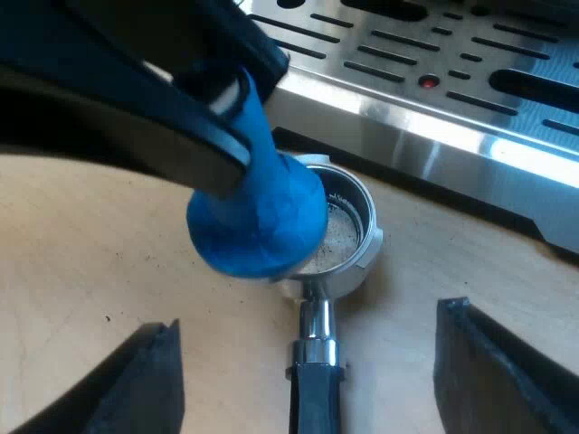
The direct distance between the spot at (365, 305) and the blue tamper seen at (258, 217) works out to 0.126 m.
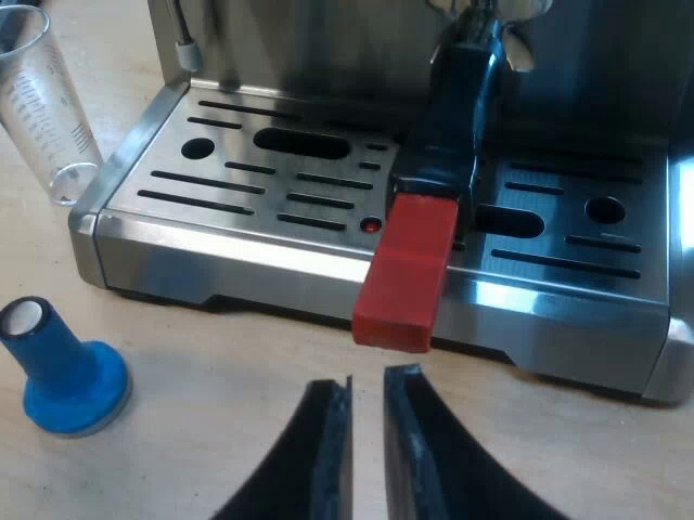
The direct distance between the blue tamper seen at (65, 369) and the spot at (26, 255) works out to 0.132 m.
